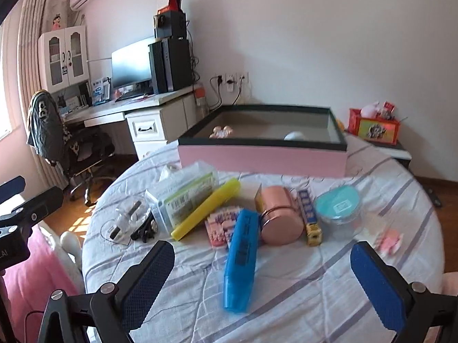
width of the blue case at (241, 258) in scene: 26mm
depth to the teal-lidded jar at (339, 210): 198mm
nearest pick (the yellow case at (206, 208), the red box at (373, 127)): The yellow case
the pink box at (261, 156) distance from lens: 324mm
nearer to lens (the round table at (265, 319) / the copper tin at (280, 219)): The round table
